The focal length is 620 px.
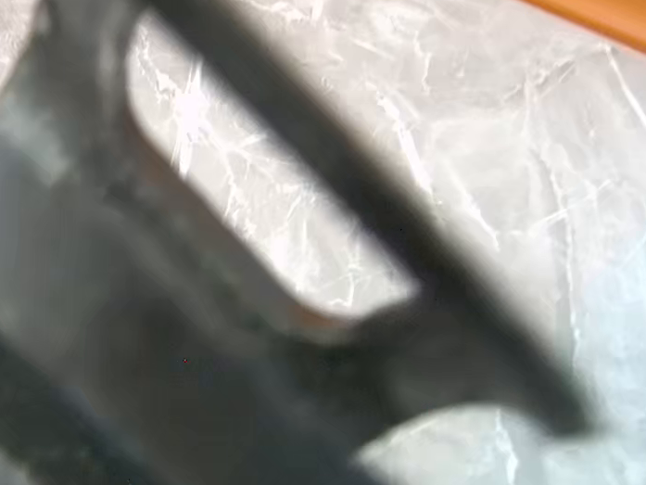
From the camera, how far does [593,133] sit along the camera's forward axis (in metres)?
0.393

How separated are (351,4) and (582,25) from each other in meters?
0.150

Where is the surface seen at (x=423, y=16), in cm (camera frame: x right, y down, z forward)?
(5.3, -13.1, 45.0)

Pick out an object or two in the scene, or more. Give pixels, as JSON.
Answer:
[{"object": "clip", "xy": [116, 246]}]

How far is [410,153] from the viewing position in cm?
36.7

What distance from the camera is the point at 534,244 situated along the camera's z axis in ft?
1.105

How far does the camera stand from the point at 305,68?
0.405 m

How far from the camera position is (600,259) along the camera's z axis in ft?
1.101

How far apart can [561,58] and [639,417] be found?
218 millimetres

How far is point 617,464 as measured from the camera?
0.271 metres

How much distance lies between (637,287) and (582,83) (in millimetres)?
135

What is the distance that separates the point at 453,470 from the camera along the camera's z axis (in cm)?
25.7

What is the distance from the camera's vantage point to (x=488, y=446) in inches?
10.47

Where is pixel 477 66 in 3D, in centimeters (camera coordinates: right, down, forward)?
(8.0, -9.3, 42.1)
